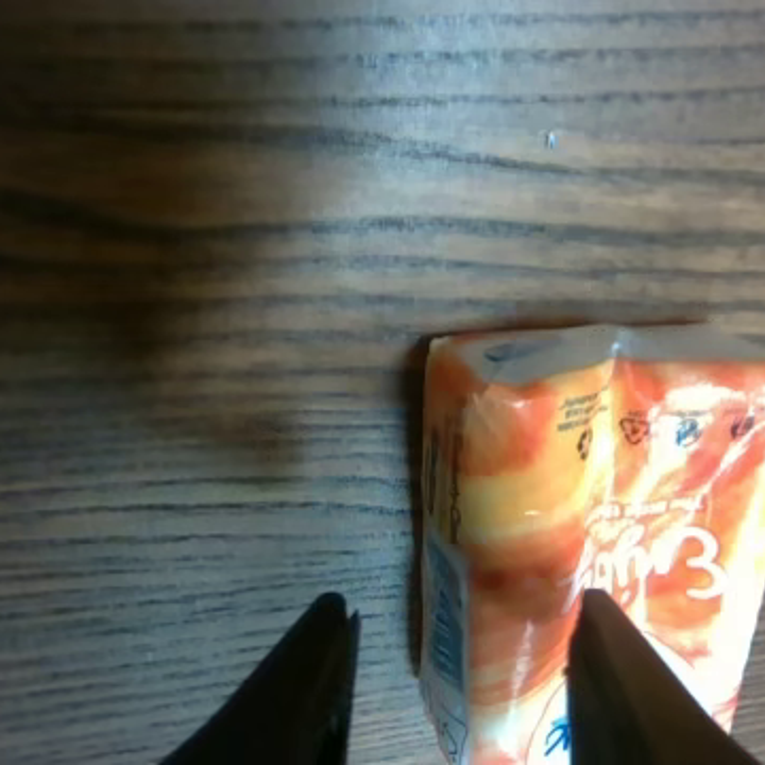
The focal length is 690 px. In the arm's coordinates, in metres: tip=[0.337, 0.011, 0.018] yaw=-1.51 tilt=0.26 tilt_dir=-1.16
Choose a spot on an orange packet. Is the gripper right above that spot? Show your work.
Orange packet: pixel (621, 511)
Where the gripper would land: (443, 627)
Offset right in the image ~ 0.024 m
Offset up in the image ~ 0.017 m
Image right, in the arm's axes = (cos(yaw), sin(yaw)) = (cos(-1.51), sin(-1.51)) = (0.061, -0.998)
Image up, in the arm's axes = (-sin(yaw), cos(yaw)) = (0.998, 0.061)
Move = offset right * image right + offset up * image up = 0.024 * (0.061, -0.998) + 0.017 * (0.998, 0.061) = (0.018, -0.023) m
Goal = tip + move = (0.337, 0.011) + (0.018, -0.023) = (0.355, -0.012) m
Distance to move = sqrt(0.018**2 + (-0.023)**2) = 0.029 m
Lined up (within 0.02 m)? 0.029 >= 0.02, so no
